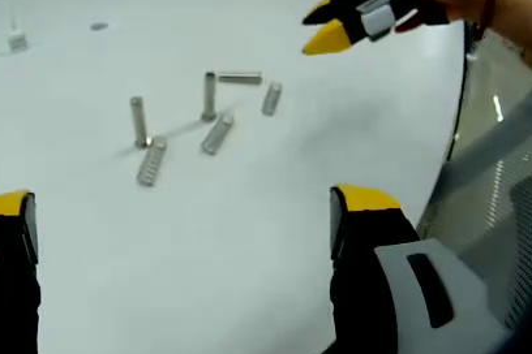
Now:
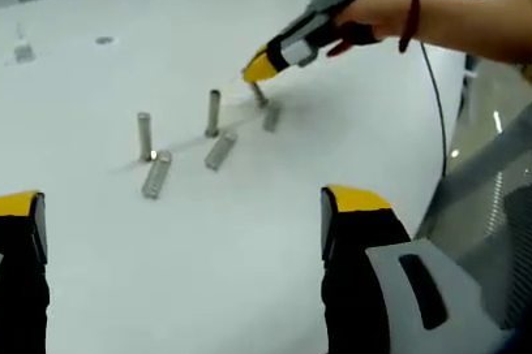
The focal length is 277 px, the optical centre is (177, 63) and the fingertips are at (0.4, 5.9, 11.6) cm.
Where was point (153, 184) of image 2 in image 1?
[149, 171]
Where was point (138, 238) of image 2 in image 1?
[134, 229]
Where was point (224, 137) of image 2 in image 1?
[222, 121]
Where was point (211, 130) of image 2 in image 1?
[208, 114]
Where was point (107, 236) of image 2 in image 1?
[102, 227]
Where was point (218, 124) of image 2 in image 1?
[214, 107]
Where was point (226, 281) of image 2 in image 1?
[225, 273]
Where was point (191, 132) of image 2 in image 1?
[186, 116]
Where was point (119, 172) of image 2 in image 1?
[113, 160]
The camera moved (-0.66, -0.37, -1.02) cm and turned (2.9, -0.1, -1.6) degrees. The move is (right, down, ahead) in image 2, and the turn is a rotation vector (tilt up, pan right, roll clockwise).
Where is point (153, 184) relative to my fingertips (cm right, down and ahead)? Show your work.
Same point in image 1: (149, 171)
Lens distortion: small
Without the rotation = (149, 171) rotated by (-2.9, 0.1, 1.6) degrees = (146, 187)
Shift in x = 146 − 153 = -7 px, too small to triangulate
Estimated depth ≈ 24.6 cm
Right of the camera ≈ -2.2 cm
Down from the camera ≈ 11.5 cm
From the fingertips = (right, down, depth) − fingertips = (-2.2, 11.5, 24.6) − (0.4, 5.9, 11.6) = (-2.6, 5.6, 13.0) cm
Between the fingers? no
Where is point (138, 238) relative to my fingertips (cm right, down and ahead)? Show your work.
Same point in image 1: (134, 229)
Lens distortion: too large to triangulate
Estimated depth ≈ 19.5 cm
Right of the camera ≈ -3.2 cm
Down from the camera ≈ 14.6 cm
From the fingertips = (right, down, depth) − fingertips = (-3.2, 14.6, 19.5) − (0.4, 5.9, 11.6) = (-3.6, 8.7, 7.9) cm
Between the fingers? no
